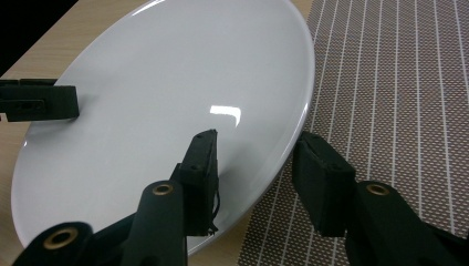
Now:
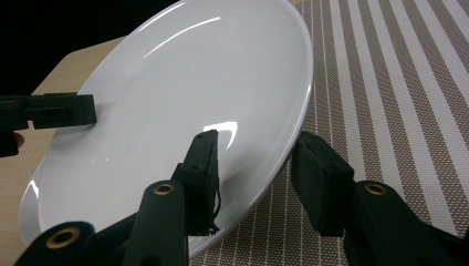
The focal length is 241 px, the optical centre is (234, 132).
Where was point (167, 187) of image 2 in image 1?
on the gripper
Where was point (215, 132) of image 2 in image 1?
moved
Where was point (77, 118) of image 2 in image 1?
moved
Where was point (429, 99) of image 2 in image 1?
out of view
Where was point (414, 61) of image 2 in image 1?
out of view
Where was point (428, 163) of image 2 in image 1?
out of view
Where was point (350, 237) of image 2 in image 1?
on the gripper
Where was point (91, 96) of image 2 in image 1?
moved
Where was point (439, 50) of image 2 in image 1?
out of view
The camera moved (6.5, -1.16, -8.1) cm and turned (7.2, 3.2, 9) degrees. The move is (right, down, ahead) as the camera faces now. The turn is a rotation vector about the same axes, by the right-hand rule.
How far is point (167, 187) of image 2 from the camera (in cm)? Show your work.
In image 1: it moves with the camera, so can't triangulate
Depth by eye ≈ 7.0 cm
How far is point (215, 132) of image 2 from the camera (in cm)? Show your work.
In image 1: it moved, so can't triangulate
Depth by eye ≈ 9.8 cm
